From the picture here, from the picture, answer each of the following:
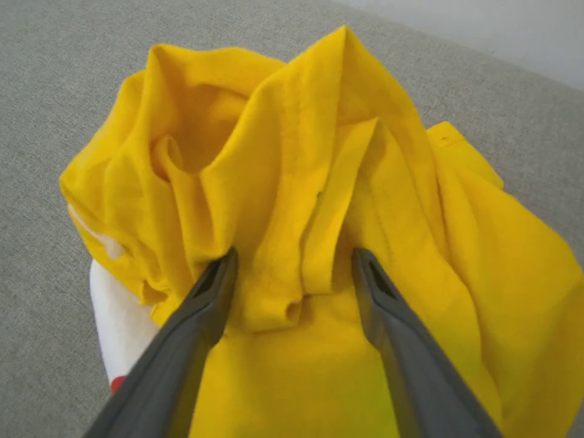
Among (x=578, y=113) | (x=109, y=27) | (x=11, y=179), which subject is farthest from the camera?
(x=109, y=27)

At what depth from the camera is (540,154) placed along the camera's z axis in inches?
7.59

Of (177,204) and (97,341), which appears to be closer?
(177,204)

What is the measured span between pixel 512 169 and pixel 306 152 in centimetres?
16.6

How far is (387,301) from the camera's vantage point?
0.266 ft

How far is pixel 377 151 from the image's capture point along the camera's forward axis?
9.8 centimetres

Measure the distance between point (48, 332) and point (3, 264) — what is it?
54 mm

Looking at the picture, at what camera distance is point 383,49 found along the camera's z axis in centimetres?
24.4

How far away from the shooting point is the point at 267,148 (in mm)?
90

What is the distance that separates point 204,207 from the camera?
91 millimetres

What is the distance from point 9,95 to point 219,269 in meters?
0.265

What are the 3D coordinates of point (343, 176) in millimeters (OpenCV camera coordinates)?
(15, -13, 91)

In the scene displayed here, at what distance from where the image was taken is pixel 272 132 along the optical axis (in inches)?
3.49

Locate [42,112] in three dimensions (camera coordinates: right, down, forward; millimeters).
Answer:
(-183, -78, 215)

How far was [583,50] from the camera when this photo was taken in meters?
0.291

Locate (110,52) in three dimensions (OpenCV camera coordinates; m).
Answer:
(-0.150, -0.137, 0.242)

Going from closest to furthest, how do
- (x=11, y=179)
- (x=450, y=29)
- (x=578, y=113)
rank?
(x=11, y=179) < (x=578, y=113) < (x=450, y=29)

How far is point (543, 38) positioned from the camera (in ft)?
0.996

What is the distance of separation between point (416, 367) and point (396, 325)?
0.011 m

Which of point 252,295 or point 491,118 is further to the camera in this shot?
point 491,118

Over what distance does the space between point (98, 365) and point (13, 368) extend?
0.166ft

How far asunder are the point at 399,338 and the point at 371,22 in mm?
290

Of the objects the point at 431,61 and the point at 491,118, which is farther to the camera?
the point at 431,61
